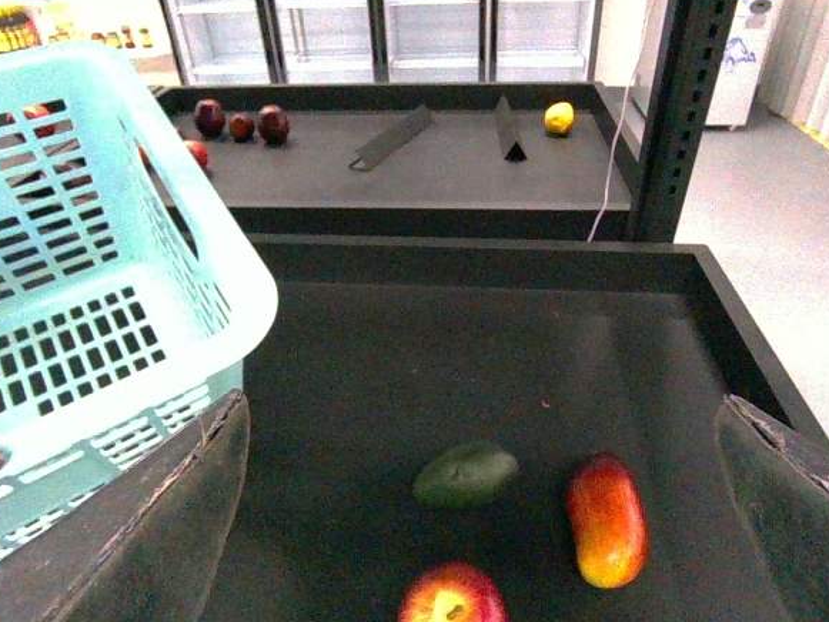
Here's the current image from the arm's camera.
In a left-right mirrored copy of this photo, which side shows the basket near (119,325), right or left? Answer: right
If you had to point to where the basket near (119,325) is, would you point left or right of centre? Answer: left
